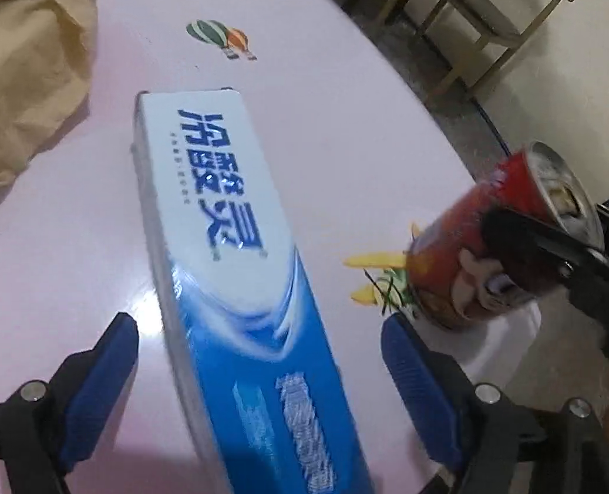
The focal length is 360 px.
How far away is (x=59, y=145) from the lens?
5.50 inches

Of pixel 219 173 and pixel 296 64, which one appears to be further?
pixel 296 64

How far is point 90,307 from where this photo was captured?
0.122 metres

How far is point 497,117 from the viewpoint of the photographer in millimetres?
1288

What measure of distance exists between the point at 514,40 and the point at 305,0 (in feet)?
3.409

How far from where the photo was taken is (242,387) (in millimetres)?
101

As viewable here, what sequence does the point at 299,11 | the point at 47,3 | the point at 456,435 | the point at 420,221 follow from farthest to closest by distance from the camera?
the point at 299,11 → the point at 420,221 → the point at 47,3 → the point at 456,435

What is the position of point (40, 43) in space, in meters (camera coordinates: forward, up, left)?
(0.109, 0.090, 0.114)

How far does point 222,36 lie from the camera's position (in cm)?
21.5

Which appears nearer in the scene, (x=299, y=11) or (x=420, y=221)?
(x=420, y=221)

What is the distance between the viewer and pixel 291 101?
211 mm

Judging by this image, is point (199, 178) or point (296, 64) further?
point (296, 64)

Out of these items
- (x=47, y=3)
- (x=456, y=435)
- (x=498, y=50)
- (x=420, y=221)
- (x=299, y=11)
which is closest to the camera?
(x=456, y=435)

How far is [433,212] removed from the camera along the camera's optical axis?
8.67 inches

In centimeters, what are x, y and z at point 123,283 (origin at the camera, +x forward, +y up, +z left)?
(13.1, -1.6, 7.2)

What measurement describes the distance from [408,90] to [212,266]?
0.803ft

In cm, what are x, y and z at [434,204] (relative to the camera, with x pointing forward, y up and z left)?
(22.4, 2.7, -8.5)

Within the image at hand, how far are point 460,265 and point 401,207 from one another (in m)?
0.065

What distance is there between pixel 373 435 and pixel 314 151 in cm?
15.2

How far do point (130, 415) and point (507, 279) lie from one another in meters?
0.159

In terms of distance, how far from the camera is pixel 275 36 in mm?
237

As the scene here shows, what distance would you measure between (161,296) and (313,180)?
101 millimetres

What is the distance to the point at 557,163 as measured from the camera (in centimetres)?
13.5
